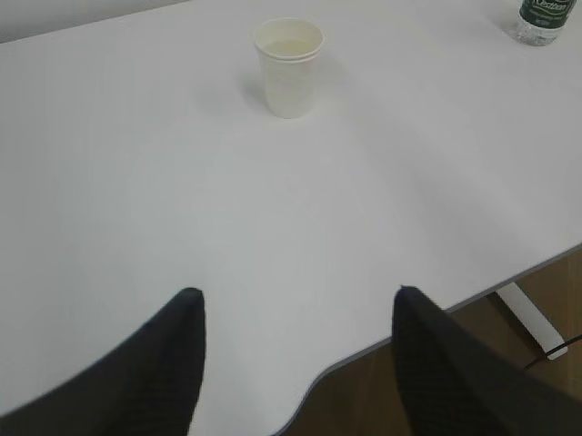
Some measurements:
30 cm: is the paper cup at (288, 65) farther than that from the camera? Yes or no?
yes
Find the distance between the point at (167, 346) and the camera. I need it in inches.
3.6 in
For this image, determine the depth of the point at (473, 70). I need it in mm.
557 mm
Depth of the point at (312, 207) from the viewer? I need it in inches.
16.8 in
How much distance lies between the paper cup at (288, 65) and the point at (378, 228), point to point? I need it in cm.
18.3 cm
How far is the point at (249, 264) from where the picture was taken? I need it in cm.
38.7 cm
